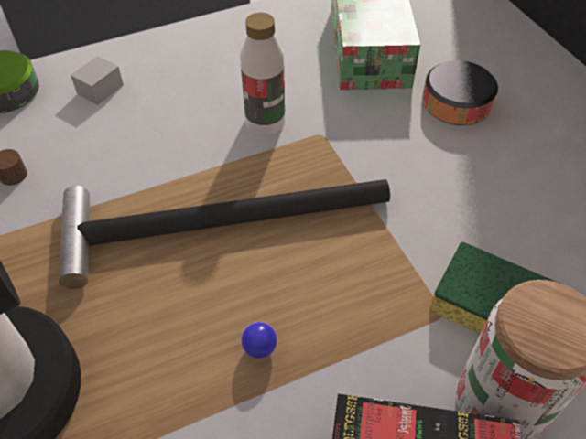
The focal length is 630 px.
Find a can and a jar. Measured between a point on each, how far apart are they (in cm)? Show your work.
Can: at (460, 92), depth: about 73.3 cm
Jar: at (527, 357), depth: about 41.4 cm
Offset in the image plane: about 24.0 cm
Depth offset = 73.3 - 41.4 = 31.9 cm
Straight-line distance = sqrt(offset in the image plane^2 + depth offset^2) = sqrt(24.0^2 + 31.9^2) = 39.9 cm
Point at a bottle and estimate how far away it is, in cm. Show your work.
Position in the image: (263, 76)
Edge pixels: (241, 74), (283, 72)
Span in the image = sqrt((283 - 241)^2 + (74 - 72)^2) = 42 px
True span: about 4.5 cm
Distance = focal length * true span / span in the image = 630 * 4.5 / 42 = 67.5 cm
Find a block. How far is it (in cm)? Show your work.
Position in the image: (97, 80)
Edge pixels: (77, 94), (117, 66)
Span in the image = sqrt((117 - 77)^2 + (94 - 66)^2) = 49 px
True span: about 6.0 cm
Distance = focal length * true span / span in the image = 630 * 6.0 / 49 = 77.1 cm
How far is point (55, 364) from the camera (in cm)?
52.4
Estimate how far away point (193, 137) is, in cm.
73.9
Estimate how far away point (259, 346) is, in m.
0.54
